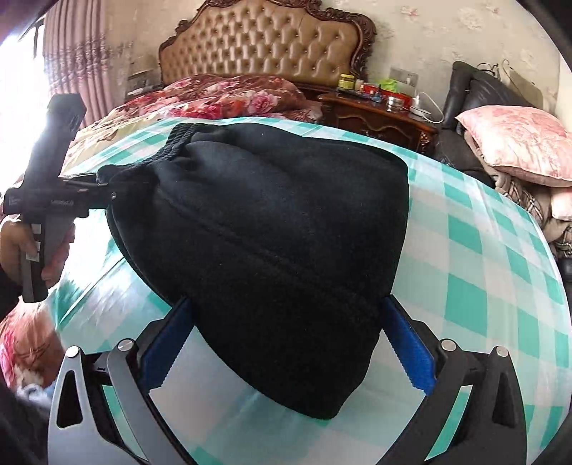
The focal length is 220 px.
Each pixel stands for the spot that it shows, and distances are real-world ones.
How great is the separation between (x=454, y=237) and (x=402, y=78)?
50.16 inches

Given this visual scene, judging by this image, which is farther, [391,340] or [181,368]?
[181,368]

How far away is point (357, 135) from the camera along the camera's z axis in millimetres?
442

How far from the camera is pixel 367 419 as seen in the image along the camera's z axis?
3.82 inches

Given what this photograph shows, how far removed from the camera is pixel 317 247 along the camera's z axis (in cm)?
11.1

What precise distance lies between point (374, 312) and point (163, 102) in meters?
1.48

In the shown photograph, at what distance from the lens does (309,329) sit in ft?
0.32

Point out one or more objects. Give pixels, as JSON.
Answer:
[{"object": "teal-and-white checked cloth", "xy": [482, 268]}]

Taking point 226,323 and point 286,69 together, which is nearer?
point 226,323

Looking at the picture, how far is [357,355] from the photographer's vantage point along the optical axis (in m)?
0.09

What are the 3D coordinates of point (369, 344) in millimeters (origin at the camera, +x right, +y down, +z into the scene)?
(40, 53, 95)

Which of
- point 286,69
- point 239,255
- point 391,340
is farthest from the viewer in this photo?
point 286,69

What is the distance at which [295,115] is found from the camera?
37.91 inches

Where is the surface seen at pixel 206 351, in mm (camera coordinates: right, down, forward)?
(-56, 78, 131)

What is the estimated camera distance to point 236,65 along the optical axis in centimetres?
129.4

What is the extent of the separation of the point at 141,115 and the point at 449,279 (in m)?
1.45

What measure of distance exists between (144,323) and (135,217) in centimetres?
8.4

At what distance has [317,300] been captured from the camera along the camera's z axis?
0.10 m
